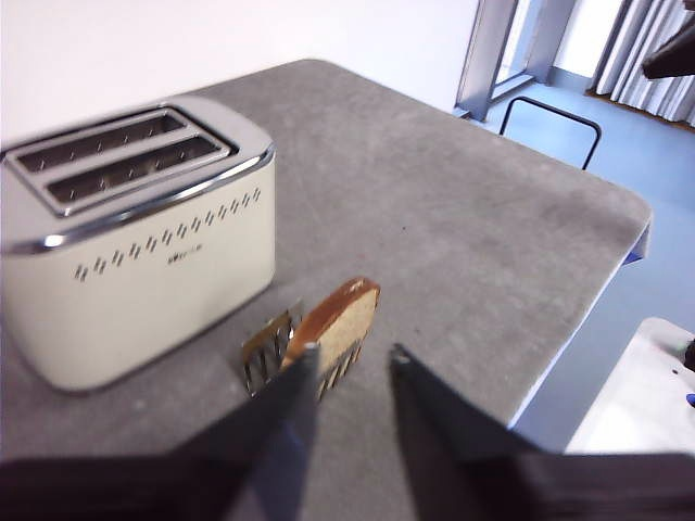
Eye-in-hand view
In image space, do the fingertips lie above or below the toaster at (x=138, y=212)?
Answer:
below
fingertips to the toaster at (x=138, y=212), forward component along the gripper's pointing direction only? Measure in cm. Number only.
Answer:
23.9
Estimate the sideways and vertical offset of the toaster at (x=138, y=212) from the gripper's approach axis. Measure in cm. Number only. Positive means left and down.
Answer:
16.0, 2.2
